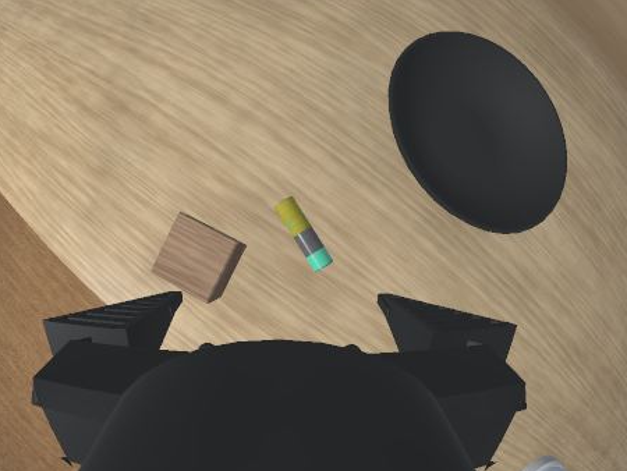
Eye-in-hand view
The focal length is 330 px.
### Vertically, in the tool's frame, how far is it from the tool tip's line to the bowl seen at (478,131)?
Moving 9.5 centimetres up aligns it.

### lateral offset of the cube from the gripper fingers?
My estimate is 6.0 centimetres to the left.

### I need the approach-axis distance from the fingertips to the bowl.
Estimated 18.5 centimetres.

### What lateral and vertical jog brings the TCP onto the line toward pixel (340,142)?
Go 5.5 centimetres to the right and 7.1 centimetres up.

